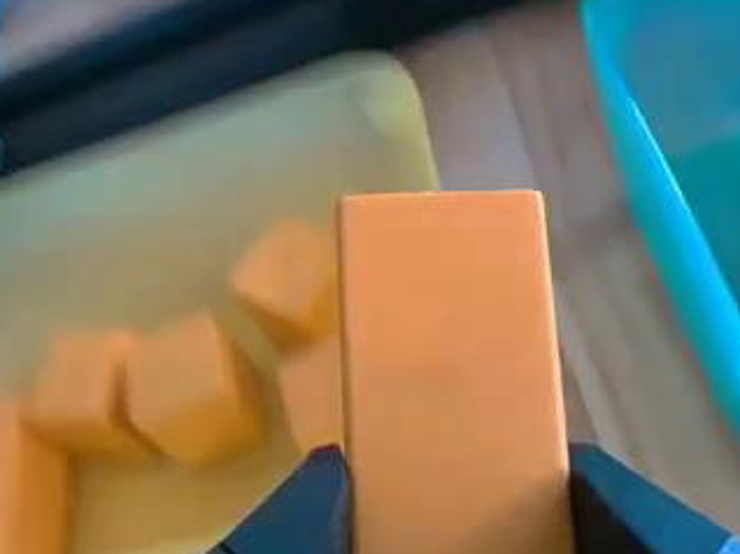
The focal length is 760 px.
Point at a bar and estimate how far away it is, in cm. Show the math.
Pixel: (452, 406)
Edges: (346, 424), (564, 413)
Size in pixels = √((564 − 346)² + (424 − 413)²) = 218 px
Real size ≈ 2.9 cm
Depth = focal length × real size ÷ size in pixels = 760 × 2.9 ÷ 218 = 10.1 cm
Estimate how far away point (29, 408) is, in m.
0.232
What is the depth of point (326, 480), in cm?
9.4
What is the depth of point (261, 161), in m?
0.219
